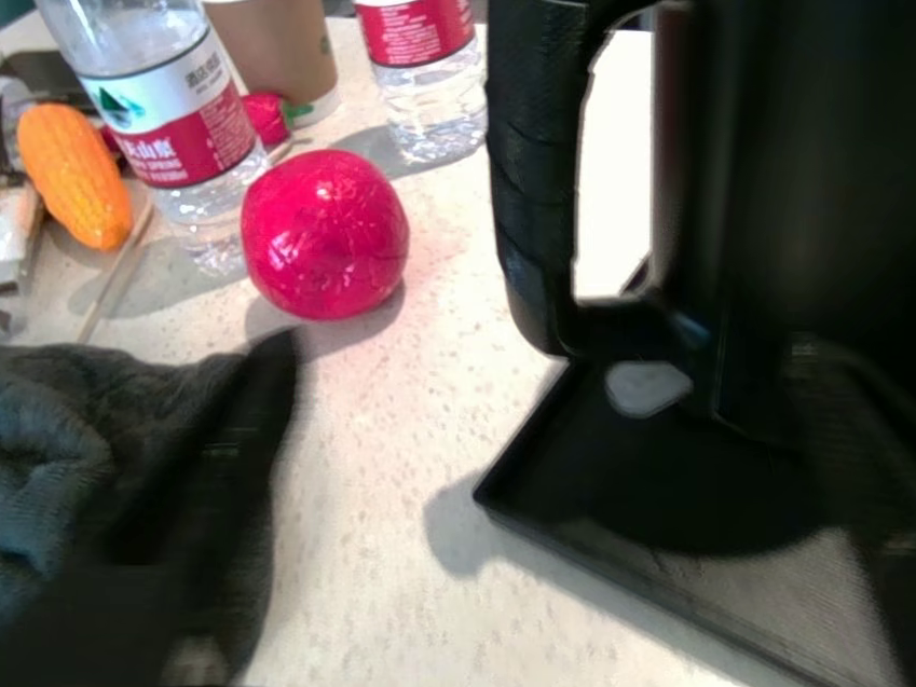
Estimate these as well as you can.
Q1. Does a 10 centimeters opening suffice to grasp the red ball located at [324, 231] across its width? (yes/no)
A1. yes

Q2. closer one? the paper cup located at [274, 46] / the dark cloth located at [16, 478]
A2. Of the paper cup located at [274, 46] and the dark cloth located at [16, 478], the lower depth value goes to the dark cloth.

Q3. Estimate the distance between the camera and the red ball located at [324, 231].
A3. Measured from the camera, the red ball located at [324, 231] is 31.7 centimeters away.

